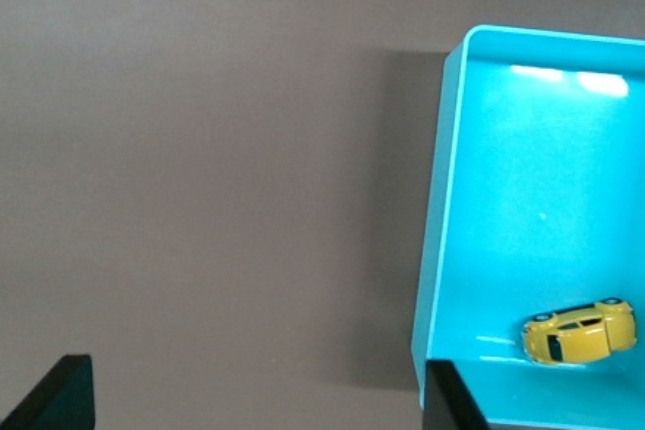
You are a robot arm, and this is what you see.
Q: How much is the width of the car? [mm] Just the number.
A: 49
Q: If you measured the car with a tape, what would you get along its longest side? [mm] Just the number.
A: 106
